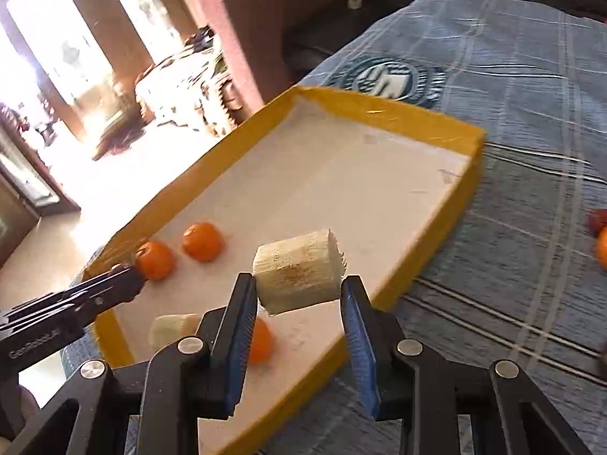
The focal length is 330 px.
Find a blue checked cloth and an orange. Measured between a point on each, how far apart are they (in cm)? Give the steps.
Blue checked cloth: pixel (557, 92), depth ≈ 26.5 cm
Orange: pixel (203, 243), depth ≈ 26.7 cm
Gap across the image ≈ 39.9 cm
Depth gap = 26.7 - 26.5 = 0.2 cm
Straight-line distance = √(gap across the image² + depth gap²) = √(39.9² + 0.2²) = 39.9 cm
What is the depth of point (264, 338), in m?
0.194
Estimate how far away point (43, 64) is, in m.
2.030
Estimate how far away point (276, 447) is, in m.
0.159
